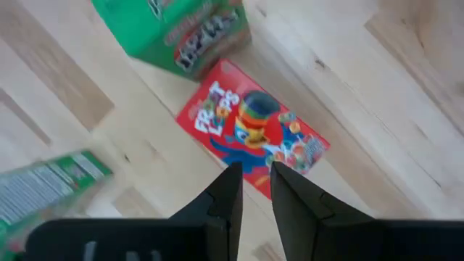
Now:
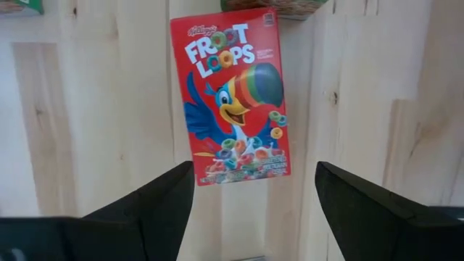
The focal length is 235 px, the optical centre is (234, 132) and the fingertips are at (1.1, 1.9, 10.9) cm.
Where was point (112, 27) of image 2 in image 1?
[151, 149]
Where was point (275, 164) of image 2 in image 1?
[313, 147]
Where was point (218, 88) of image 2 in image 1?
[233, 132]
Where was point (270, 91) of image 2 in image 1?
[265, 106]
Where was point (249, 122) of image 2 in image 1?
[271, 136]
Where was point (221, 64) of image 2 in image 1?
[222, 117]
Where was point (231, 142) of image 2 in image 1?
[271, 158]
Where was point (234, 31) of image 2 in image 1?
[212, 92]
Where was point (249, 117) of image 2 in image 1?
[267, 133]
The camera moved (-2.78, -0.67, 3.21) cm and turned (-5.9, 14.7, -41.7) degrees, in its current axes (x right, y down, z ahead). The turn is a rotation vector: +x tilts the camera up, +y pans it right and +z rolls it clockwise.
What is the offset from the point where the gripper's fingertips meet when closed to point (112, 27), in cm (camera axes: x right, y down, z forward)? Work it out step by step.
Match in image 1: (151, 149)
Lens distortion: small, but the parallax is too slight for a reliable depth
Estimated depth ≈ 19.2 cm
Right of the camera ≈ -10.1 cm
Down from the camera ≈ -8.7 cm
Offset = (right, down, depth) − fingertips = (-10.1, -8.7, 19.2) − (1.1, 1.9, 10.9) = (-11.2, -10.6, 8.3) cm
Between the fingers? no
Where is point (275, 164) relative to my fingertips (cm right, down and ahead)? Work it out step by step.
Match in image 1: (313, 147)
Lens distortion: small
With the camera's turn undone = (313, 147) rotated by (5.9, -14.7, 41.7) degrees = (235, 150)
Disparity in x = 235 − 275 = -40 px
Pixels from centre = 235 − 234 = 1 px
Depth = (focal length × move right − pixels from centre × move ahead) ÷ disparity = (235 × (-2.78) − 1 × 3.21) ÷ (-40) = (-653.3 − 3.21) ÷ (-40) = -656.51 ÷ (-40) = 16.4 cm
Right of the camera = (x − centre x) × depth ÷ focal length = (275 − 234) × 16.4 ÷ 235 = 2.9 cm
Down from the camera = (y − centre y) × depth ÷ focal length = (164 − 132) × 16.4 ÷ 235 = 2.2 cm
Offset = (right, down, depth) − fingertips = (2.9, 2.2, 16.4) − (1.1, 1.9, 10.9) = (1.8, 0.3, 5.5) cm
Between the fingers? no
